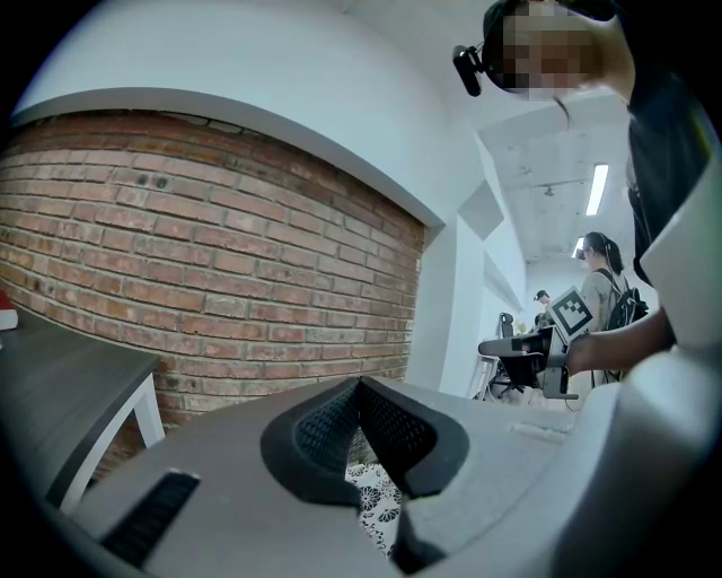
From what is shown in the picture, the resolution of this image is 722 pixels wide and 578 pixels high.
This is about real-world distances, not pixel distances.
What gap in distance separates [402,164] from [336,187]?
10.84 inches

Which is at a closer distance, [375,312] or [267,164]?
[267,164]

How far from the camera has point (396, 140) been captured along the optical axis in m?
0.553

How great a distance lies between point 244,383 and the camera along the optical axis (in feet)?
1.349

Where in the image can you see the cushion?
(378,502)

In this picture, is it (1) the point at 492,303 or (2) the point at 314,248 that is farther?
(1) the point at 492,303

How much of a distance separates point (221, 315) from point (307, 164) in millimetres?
557

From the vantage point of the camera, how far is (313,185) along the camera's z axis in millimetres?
524

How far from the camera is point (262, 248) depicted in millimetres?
445

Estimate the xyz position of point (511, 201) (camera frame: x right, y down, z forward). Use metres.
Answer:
(2.656, -1.570, 2.230)

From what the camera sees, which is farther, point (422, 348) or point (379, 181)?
point (422, 348)

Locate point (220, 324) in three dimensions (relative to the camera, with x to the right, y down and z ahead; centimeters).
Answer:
(-37.8, 9.2, 38.2)

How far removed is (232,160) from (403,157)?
608 millimetres

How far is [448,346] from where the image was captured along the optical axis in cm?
69.4

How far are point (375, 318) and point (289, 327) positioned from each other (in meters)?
0.342

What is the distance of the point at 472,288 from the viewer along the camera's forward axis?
2.727 ft

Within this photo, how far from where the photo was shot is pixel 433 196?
69.4cm

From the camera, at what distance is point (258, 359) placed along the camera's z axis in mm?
440
